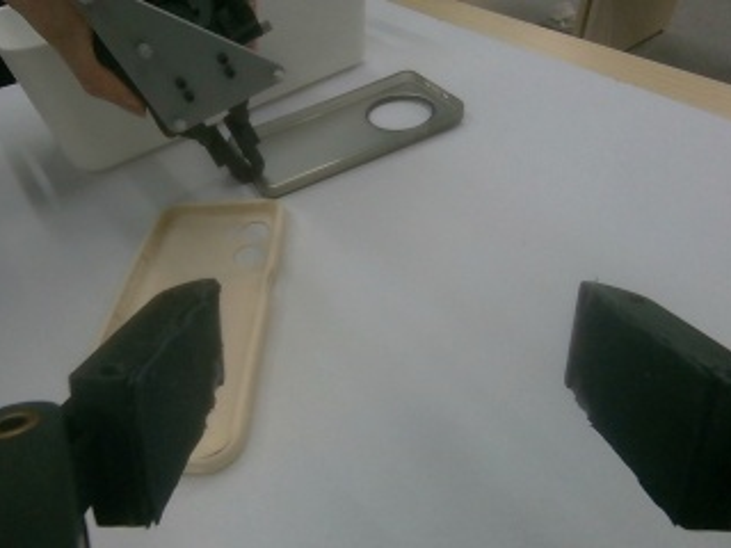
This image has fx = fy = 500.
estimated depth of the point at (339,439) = 21.2 centimetres
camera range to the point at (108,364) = 6.5 centimetres
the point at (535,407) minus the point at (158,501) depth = 14.9 centimetres
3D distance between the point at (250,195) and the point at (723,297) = 27.5 centimetres
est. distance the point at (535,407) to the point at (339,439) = 8.6 centimetres
